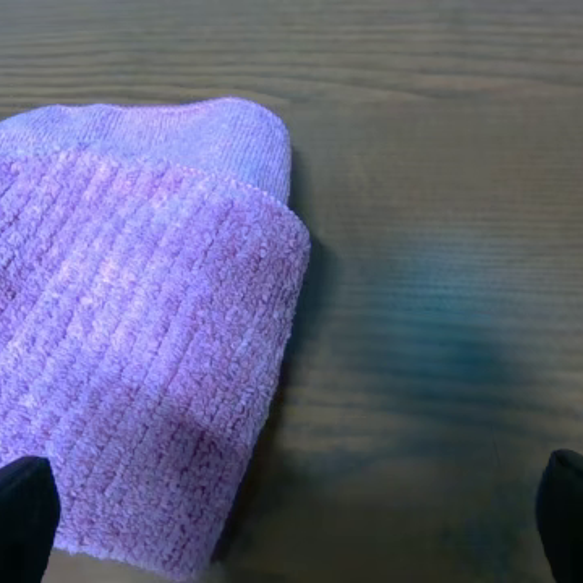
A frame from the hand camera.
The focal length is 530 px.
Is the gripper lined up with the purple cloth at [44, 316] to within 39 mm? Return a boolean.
false
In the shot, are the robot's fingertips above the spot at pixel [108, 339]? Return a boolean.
false
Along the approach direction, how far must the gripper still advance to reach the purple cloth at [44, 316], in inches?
2.8 in
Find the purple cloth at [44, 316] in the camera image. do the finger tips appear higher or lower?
lower
